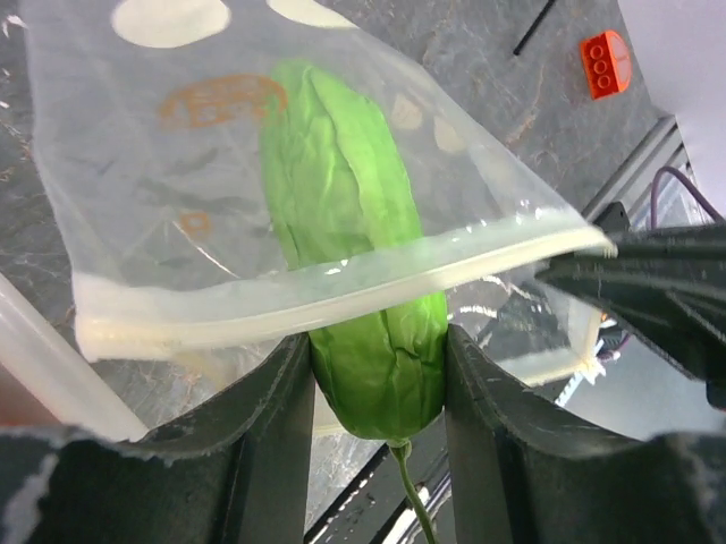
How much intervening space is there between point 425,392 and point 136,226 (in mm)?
211

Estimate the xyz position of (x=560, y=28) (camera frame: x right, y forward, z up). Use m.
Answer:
(0.207, 0.499, 0.254)

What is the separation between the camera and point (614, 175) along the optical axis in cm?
55.5

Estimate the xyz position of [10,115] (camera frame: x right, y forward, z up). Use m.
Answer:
(-0.170, 0.244, 0.076)

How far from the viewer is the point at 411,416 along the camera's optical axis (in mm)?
124

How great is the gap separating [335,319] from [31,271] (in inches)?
7.86

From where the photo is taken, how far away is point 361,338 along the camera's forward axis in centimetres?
12.3

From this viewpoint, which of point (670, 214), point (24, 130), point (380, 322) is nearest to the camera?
point (380, 322)

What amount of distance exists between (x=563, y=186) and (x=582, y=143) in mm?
63

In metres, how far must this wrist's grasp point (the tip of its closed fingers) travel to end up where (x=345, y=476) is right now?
0.23

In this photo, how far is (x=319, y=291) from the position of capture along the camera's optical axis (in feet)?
0.40

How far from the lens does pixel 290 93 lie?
0.14m

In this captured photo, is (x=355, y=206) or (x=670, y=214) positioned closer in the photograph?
(x=355, y=206)

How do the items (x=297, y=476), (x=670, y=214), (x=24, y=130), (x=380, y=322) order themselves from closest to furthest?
(x=297, y=476) → (x=380, y=322) → (x=24, y=130) → (x=670, y=214)

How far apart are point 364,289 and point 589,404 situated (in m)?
0.48

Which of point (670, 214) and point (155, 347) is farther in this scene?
point (670, 214)

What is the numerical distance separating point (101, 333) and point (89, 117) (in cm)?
18.0

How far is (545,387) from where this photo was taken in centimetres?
46.3

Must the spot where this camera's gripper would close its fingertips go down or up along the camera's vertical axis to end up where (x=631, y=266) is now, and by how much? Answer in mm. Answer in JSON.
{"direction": "up", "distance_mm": 21}

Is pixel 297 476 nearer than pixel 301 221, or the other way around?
pixel 297 476

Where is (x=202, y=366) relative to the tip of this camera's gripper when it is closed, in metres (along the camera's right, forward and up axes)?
(-0.098, 0.138, -0.036)

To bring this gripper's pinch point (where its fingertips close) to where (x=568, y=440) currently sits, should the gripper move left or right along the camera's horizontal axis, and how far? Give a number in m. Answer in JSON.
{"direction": "right", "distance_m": 0.022}

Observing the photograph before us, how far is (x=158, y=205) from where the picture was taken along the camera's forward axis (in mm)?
277

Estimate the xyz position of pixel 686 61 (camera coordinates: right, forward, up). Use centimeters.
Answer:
(40.3, 58.6, 26.2)

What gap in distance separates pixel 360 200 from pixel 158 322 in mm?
61

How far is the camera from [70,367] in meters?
0.13

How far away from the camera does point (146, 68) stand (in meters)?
0.27
